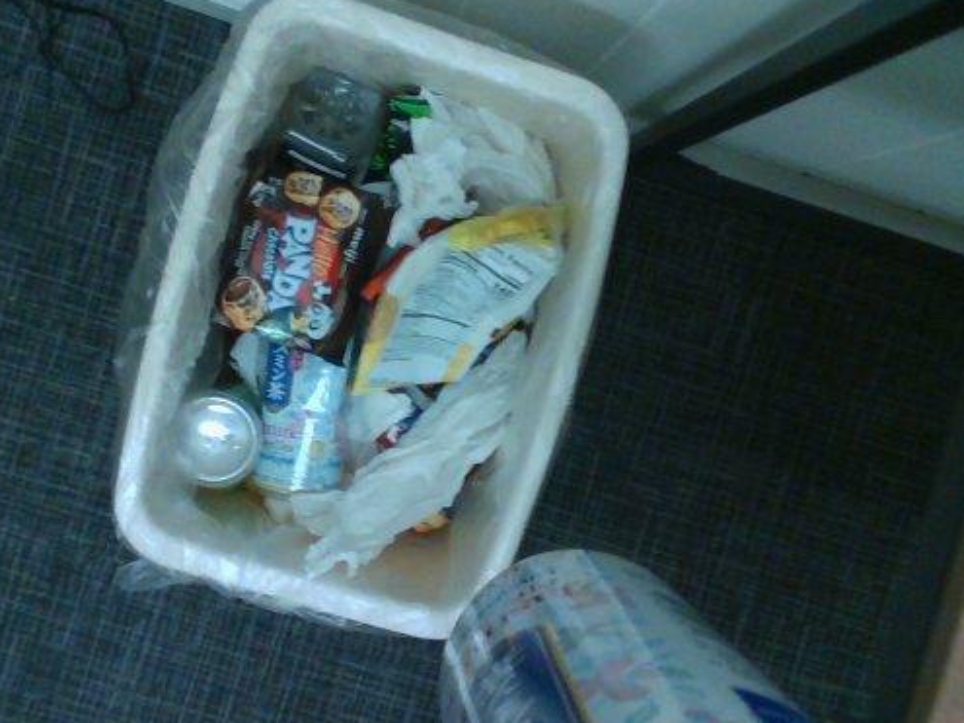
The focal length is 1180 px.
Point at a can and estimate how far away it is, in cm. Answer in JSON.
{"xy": [215, 429], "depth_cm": 62.7}
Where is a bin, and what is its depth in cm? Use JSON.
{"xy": [413, 591], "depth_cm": 62.7}
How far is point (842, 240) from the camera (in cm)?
81.8
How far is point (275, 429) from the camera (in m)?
0.64
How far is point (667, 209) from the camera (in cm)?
81.3
